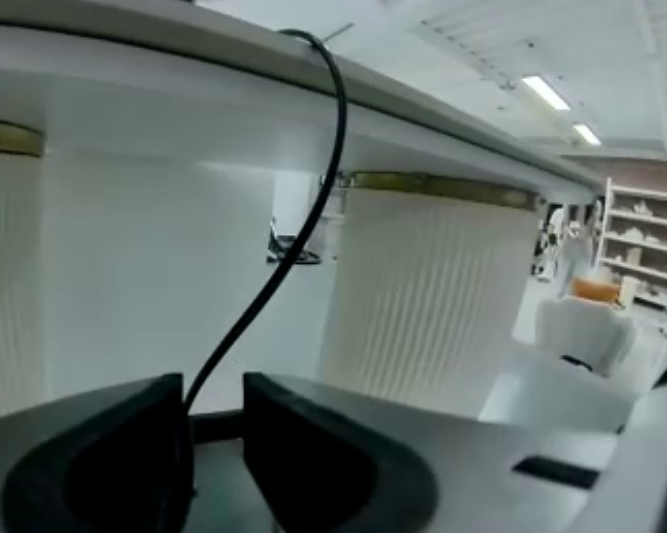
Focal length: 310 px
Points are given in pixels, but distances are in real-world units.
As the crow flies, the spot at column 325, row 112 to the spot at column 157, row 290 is 0.581 metres.
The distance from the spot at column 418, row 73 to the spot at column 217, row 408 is 4.568 metres.
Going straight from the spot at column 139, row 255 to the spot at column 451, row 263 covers 0.537 metres.
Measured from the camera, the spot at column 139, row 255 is 0.537 metres away.
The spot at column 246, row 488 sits 0.676 metres from the camera.
